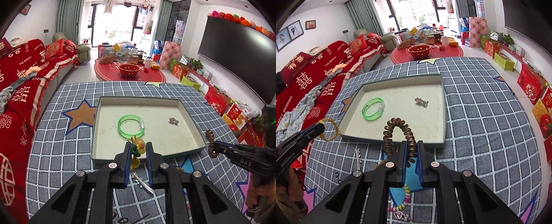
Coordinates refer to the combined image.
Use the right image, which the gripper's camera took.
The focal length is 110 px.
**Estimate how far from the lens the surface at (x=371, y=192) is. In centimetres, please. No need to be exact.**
Roughly 5 cm

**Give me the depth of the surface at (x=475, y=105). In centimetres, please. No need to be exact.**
Roughly 23 cm

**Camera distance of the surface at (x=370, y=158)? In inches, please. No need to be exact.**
Roughly 9 in

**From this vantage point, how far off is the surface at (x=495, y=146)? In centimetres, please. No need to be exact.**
Roughly 16 cm

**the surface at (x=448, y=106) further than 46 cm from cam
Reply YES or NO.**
NO

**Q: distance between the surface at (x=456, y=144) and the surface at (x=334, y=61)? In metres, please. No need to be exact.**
Roughly 2.07 m

